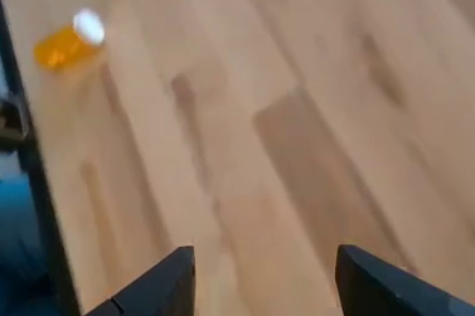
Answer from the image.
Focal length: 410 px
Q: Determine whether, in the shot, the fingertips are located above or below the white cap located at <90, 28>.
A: below
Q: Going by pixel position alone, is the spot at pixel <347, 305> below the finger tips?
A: yes
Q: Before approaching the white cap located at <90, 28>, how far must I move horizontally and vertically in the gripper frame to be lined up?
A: left by 12.8 cm and up by 6.4 cm
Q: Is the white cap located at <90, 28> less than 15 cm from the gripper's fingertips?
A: no
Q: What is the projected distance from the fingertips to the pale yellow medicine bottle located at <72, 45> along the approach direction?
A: 27.3 cm
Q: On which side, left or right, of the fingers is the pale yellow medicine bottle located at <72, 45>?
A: left
